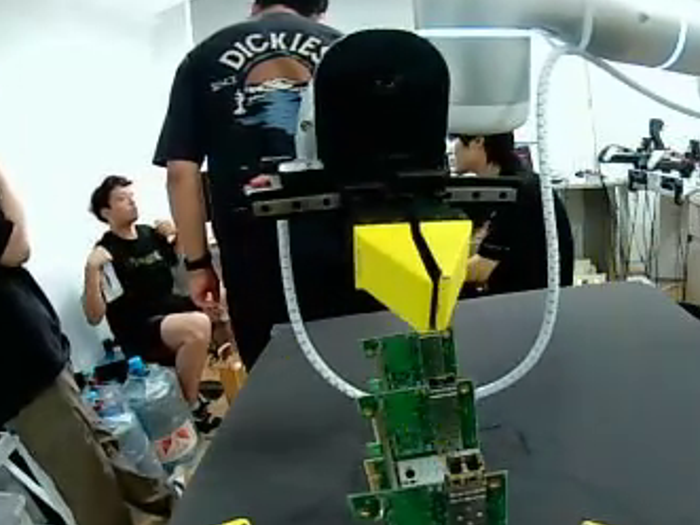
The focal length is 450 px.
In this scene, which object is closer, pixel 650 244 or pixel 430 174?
pixel 430 174

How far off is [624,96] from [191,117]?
2.820 meters

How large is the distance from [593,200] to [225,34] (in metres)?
2.368

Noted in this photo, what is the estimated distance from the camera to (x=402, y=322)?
2.331ft

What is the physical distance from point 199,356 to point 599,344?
159.8 centimetres

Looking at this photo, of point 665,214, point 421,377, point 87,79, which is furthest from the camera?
point 87,79

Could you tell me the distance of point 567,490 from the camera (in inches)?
11.58

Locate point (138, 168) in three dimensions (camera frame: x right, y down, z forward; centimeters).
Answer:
(-147.3, -72.0, 283.5)

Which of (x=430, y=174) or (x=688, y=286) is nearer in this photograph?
(x=430, y=174)

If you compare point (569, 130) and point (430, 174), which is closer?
point (430, 174)

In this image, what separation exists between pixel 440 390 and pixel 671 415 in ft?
1.017

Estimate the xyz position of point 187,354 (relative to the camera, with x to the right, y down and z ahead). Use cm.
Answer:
(-68.5, 35.1, 174.2)

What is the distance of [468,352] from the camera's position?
1.843ft

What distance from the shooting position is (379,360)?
302 mm

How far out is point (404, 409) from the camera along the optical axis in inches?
9.00

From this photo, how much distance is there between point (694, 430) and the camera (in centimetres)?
31.0

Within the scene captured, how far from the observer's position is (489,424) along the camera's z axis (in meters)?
0.407

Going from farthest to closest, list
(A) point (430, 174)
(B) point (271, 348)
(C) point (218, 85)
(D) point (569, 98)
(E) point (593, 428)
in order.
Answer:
1. (D) point (569, 98)
2. (C) point (218, 85)
3. (B) point (271, 348)
4. (E) point (593, 428)
5. (A) point (430, 174)

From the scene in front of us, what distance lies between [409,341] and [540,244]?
1.104 meters

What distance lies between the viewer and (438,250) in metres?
0.152

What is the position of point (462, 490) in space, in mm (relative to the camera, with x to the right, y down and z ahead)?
(40, 81, 141)

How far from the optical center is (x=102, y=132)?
246.8 centimetres

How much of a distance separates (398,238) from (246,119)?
0.837 meters
